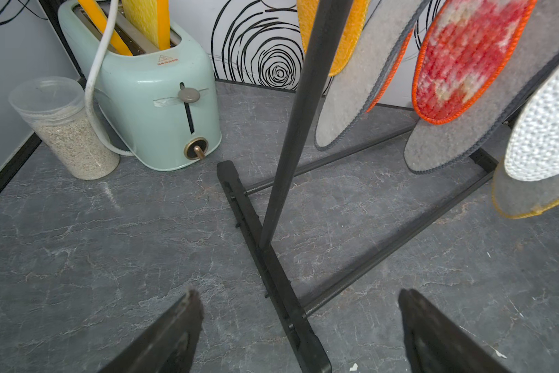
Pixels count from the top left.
How far should the fingers shift up or down, in the wrist frame, to be in line with the plastic jar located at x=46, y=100? Use millimeters.
34 up
You're trying to reach the plastic jar. Move left or right?
left
By how much should the gripper move forward to bring its tips level with the plastic jar? Use millimeters. Just the number.
212
